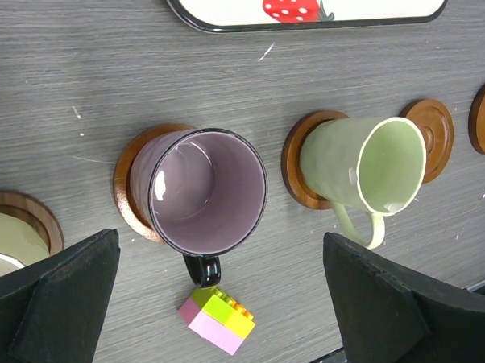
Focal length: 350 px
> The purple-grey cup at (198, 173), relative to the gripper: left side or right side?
left
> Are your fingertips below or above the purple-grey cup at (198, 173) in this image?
below
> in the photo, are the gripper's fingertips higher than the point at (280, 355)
yes
